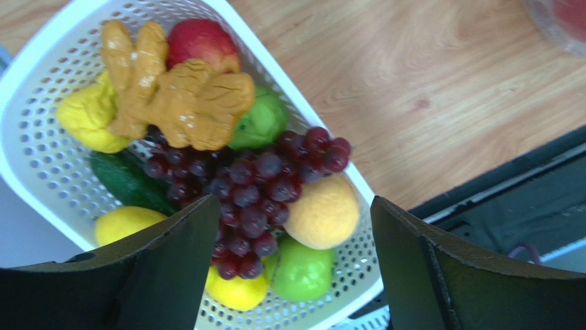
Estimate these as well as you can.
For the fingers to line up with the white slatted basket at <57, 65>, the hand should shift 7.5in to the left.
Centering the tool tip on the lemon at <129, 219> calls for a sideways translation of 6.1in to the left.
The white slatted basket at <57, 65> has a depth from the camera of 9.1in.
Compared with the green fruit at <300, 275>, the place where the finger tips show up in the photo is higher.
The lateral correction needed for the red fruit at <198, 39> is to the left.
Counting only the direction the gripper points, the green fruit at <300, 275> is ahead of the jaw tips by 1.1in.
